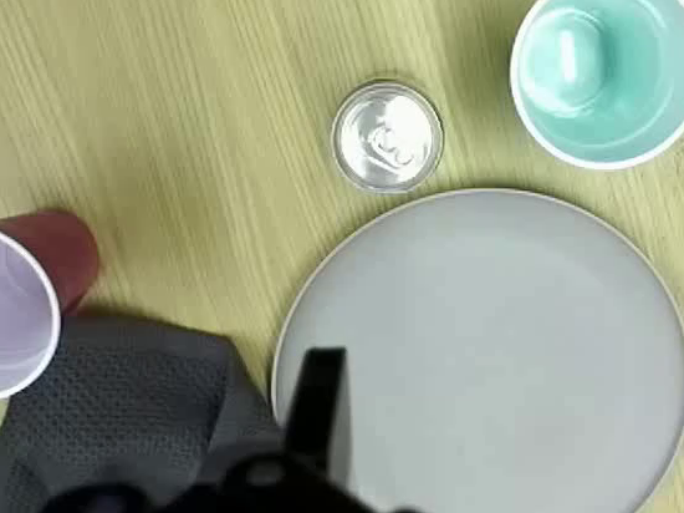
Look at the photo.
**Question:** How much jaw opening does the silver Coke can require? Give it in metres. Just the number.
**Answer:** 0.055

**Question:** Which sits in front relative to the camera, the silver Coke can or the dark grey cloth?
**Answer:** silver Coke can

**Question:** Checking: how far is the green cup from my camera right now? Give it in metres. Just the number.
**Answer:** 0.538

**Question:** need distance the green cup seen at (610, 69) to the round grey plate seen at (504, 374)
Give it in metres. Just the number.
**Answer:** 0.199

